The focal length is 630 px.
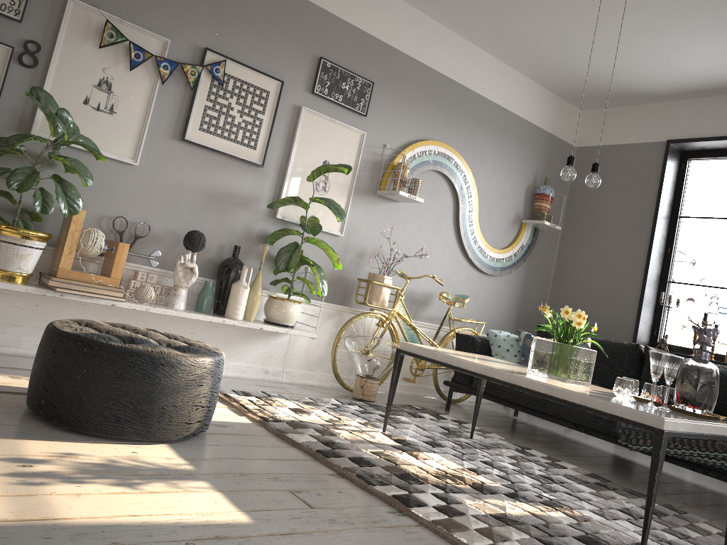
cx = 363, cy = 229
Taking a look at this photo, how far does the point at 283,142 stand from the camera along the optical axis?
4.32 meters

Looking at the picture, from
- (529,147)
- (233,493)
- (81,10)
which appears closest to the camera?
(233,493)

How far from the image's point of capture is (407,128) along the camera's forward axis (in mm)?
4982

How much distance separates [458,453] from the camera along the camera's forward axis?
3237 millimetres

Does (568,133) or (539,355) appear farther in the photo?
(568,133)

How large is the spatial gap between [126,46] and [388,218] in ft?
7.36

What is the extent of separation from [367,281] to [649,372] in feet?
6.48

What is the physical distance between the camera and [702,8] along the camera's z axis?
13.5ft

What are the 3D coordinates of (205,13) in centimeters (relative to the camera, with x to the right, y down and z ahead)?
(-99, -135, 394)

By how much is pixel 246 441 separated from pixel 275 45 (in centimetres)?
268

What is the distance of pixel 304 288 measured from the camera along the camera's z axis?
4465 mm

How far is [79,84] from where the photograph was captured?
3.49 metres

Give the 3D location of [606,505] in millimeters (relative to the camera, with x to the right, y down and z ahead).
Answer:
(1098, 1247, 2836)

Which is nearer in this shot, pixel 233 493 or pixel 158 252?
pixel 233 493

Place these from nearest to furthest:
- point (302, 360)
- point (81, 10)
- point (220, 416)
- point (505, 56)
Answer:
point (220, 416)
point (81, 10)
point (302, 360)
point (505, 56)

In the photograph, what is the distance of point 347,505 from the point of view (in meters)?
2.12

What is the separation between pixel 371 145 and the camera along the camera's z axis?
478 cm

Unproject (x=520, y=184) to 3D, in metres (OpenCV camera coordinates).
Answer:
(1.46, -0.42, 5.85)

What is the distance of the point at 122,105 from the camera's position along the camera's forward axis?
3.64m

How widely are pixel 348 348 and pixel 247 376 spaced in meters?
0.70

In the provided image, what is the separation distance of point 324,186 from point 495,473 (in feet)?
7.59

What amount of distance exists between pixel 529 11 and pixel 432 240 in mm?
1910

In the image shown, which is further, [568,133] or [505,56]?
[568,133]
